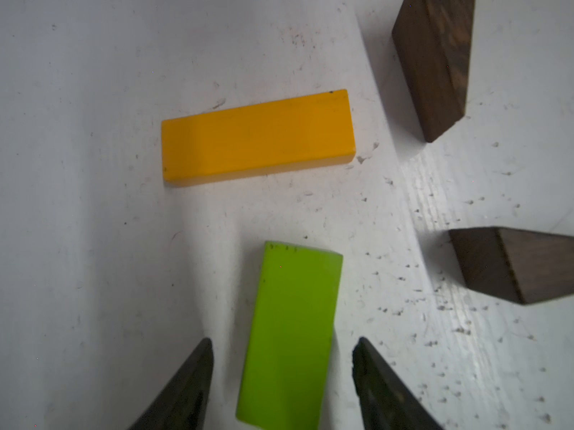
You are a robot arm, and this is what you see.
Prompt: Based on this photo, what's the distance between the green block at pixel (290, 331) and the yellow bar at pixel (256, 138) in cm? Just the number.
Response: 7.8

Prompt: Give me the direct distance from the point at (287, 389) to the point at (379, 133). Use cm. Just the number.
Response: 11.2

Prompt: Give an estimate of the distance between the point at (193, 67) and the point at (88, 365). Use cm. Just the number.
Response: 15.9

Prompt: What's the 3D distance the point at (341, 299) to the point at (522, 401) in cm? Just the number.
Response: 8.2

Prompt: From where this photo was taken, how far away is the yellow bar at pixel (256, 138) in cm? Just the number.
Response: 11.1

